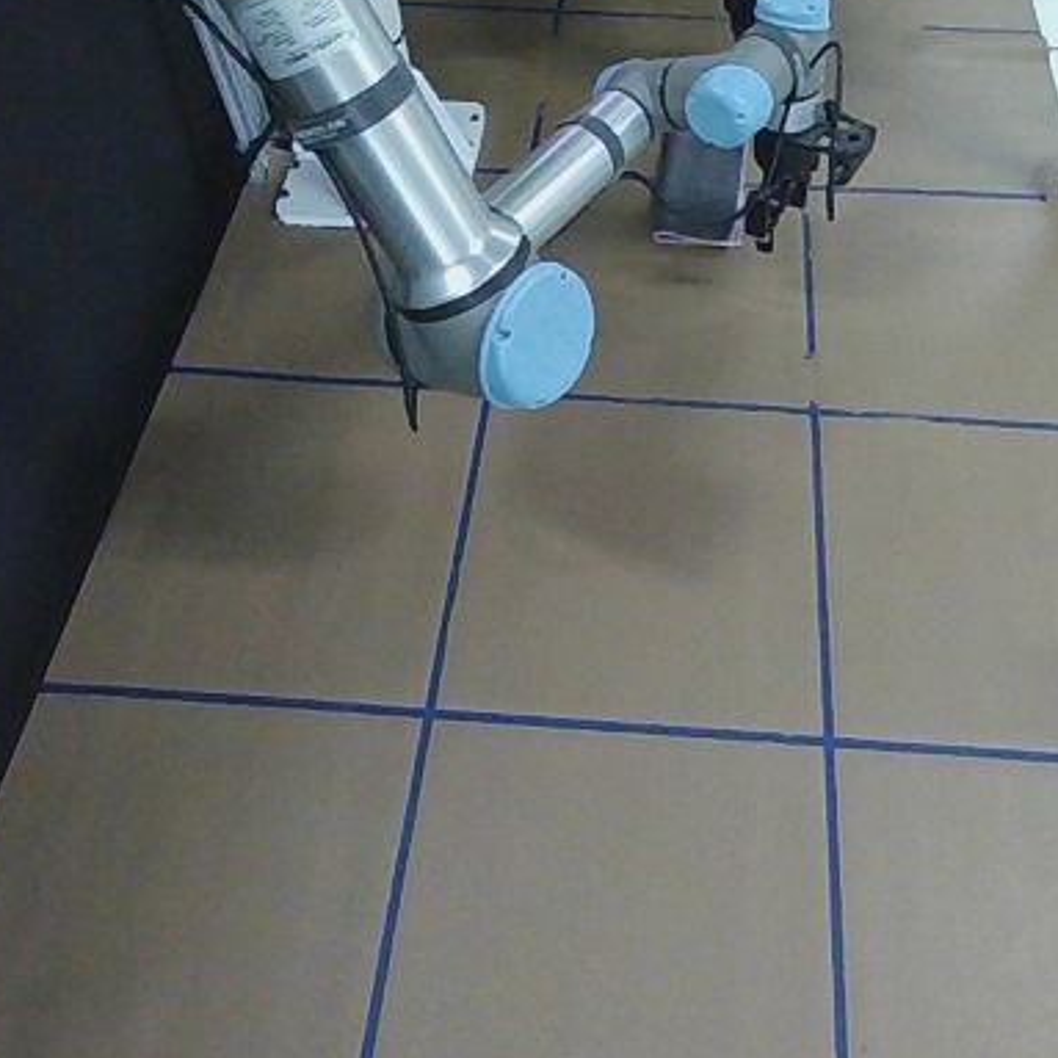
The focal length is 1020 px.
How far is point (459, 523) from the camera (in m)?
1.148
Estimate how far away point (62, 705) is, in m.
1.023
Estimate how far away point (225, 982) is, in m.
0.885
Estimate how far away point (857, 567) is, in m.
1.112
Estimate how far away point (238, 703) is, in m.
1.026
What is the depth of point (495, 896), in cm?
92.6
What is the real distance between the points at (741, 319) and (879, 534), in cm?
34.3
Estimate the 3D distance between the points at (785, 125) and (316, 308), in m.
0.639
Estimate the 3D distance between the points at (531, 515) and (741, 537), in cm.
23.7
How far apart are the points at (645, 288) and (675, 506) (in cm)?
33.4
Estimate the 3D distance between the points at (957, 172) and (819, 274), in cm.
30.4
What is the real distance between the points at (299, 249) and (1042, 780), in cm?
110.3
